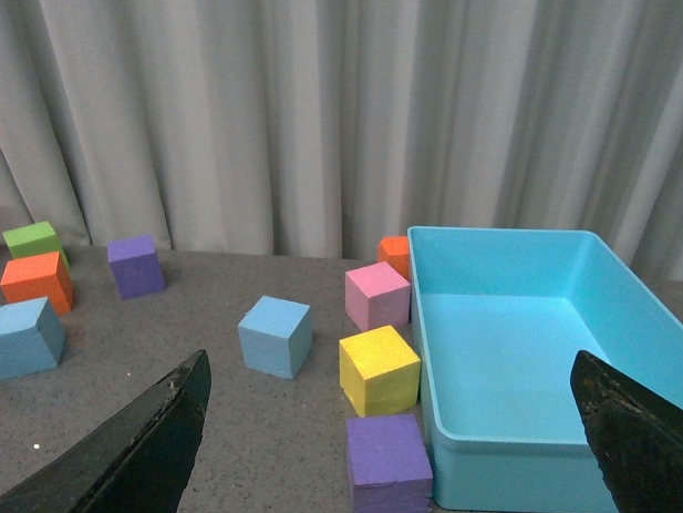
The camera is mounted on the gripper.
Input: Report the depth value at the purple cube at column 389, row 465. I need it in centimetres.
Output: Somewhere near 31.7 centimetres.
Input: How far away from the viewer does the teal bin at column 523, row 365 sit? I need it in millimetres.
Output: Somewhere near 493 millimetres.
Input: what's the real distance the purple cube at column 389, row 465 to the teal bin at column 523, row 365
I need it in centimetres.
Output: Somewhere around 24.7 centimetres.
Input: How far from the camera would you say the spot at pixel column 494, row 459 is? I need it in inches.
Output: The depth is 11.7 inches.
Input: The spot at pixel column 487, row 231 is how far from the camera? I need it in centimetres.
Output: 57.2 centimetres from the camera.
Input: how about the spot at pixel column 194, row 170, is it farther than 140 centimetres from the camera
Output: no
